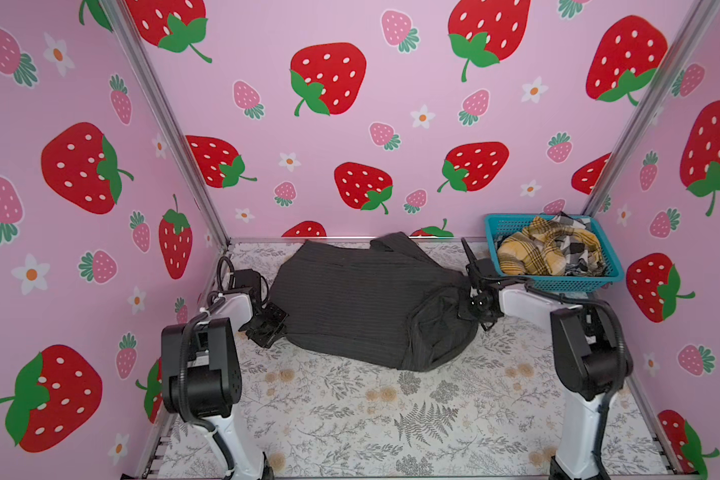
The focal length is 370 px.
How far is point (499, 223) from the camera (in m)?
1.179
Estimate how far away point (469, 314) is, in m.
0.946
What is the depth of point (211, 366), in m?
0.516
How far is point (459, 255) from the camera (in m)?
1.195
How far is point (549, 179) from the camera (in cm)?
110.4
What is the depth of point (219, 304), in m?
0.629
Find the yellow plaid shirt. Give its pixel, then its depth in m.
(537, 250), 1.071 m
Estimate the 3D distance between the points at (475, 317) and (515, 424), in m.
0.264
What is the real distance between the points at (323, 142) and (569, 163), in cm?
70.3
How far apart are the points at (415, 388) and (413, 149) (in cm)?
64.1
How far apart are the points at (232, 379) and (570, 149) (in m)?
1.025
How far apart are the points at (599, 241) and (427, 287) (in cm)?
52.4
